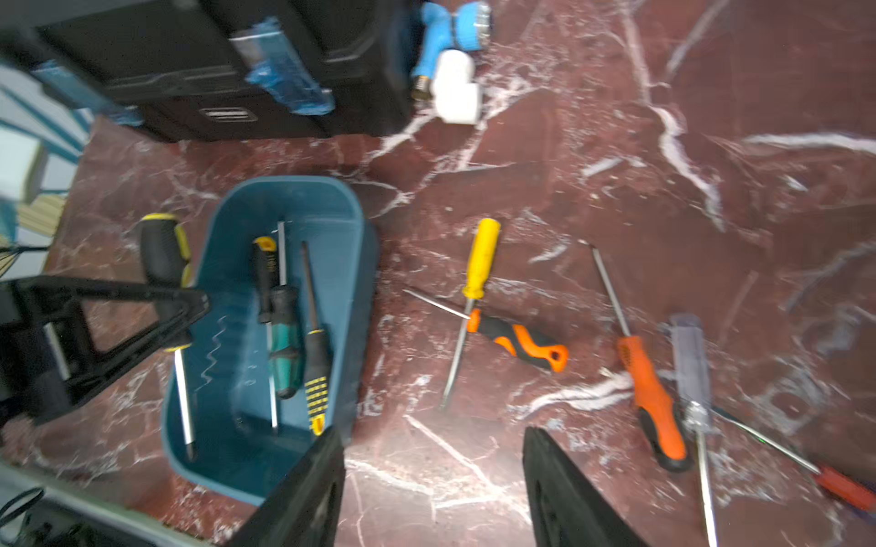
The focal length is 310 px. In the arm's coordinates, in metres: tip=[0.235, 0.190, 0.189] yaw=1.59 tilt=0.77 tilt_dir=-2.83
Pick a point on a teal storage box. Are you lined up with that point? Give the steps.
Teal storage box: pixel (242, 464)
Where the gripper would land if it went straight down: (487, 392)
Offset right in the picture ≈ -0.209 m
Offset up in the picture ≈ -0.059 m
Picture right, in the arm's axes = (cos(yaw), sin(yaw)) = (cos(1.59), sin(1.59)) = (-0.019, 1.000)
Picture up, in the arm's axes = (-sin(yaw), cos(yaw)) = (-1.000, -0.019)
Move = offset right * picture right + offset up * picture up = -0.209 * (-0.019, 1.000) + (-0.059) * (-1.000, -0.019) = (0.063, -0.208) m
Goal = tip + move = (0.235, 0.190) + (0.063, -0.208) = (0.298, -0.018) m
Distance to move = sqrt(0.063^2 + (-0.208)^2) = 0.217 m
Lined up (within 0.02 m)? 0.217 >= 0.02, so no
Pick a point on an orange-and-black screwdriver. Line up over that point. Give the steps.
Orange-and-black screwdriver: pixel (658, 416)
Where the gripper would land if it went straight down: (487, 392)
Offset right in the picture ≈ 0.115 m
Offset up in the picture ≈ -0.009 m
Picture right, in the arm's axes = (cos(yaw), sin(yaw)) = (cos(1.59), sin(1.59)) = (-0.019, 1.000)
Picture up, in the arm's axes = (-sin(yaw), cos(yaw)) = (-1.000, -0.019)
Move = offset right * picture right + offset up * picture up = 0.115 * (-0.019, 1.000) + (-0.009) * (-1.000, -0.019) = (0.007, 0.115) m
Goal = tip + move = (0.235, 0.190) + (0.007, 0.115) = (0.242, 0.305) m
Distance to move = sqrt(0.007^2 + 0.115^2) = 0.115 m
Lined up before moving (within 0.02 m)? 0.115 >= 0.02, so no
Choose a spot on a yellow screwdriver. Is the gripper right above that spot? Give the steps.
Yellow screwdriver: pixel (488, 229)
Where the gripper would land if it went straight down: (487, 392)
Offset right in the picture ≈ 0.007 m
Offset up in the picture ≈ 0.128 m
Picture right, in the arm's axes = (cos(yaw), sin(yaw)) = (cos(1.59), sin(1.59)) = (-0.019, 1.000)
Picture up, in the arm's axes = (-sin(yaw), cos(yaw)) = (-1.000, -0.019)
Move = offset right * picture right + offset up * picture up = 0.007 * (-0.019, 1.000) + 0.128 * (-1.000, -0.019) = (-0.128, 0.005) m
Goal = tip + move = (0.235, 0.190) + (-0.128, 0.005) = (0.107, 0.195) m
Distance to move = sqrt((-0.128)^2 + 0.005^2) = 0.128 m
Lined up (within 0.02 m)? 0.128 >= 0.02, so no
